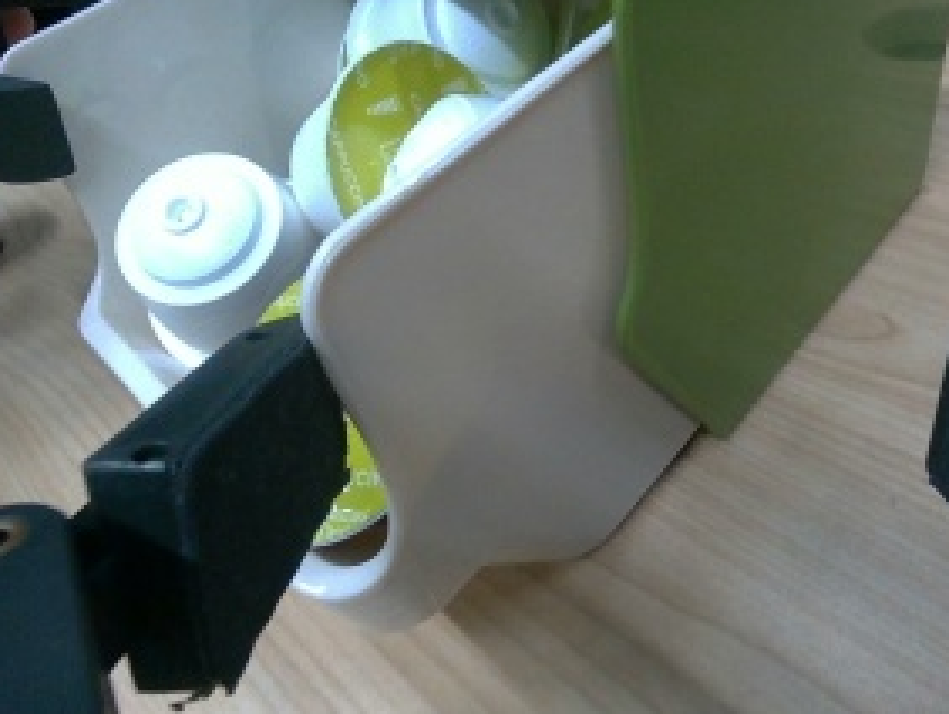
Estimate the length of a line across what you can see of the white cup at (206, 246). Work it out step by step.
Actual span ≈ 3.8 cm
Endpoints: (140, 295), (284, 190)
Apparent span = √((284 - 140)² + (295 - 190)²) = 178 px
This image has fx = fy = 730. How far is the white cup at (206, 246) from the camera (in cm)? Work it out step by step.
Depth = focal length · actual span / apparent span = 730 · 3.8 / 178 = 15.6 cm
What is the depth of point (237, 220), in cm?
15.8
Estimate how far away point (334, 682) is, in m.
0.17
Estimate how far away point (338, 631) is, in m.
0.17
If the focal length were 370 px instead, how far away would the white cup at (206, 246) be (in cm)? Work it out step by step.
Depth = focal length · actual span / apparent span = 370 · 3.8 / 178 = 7.9 cm
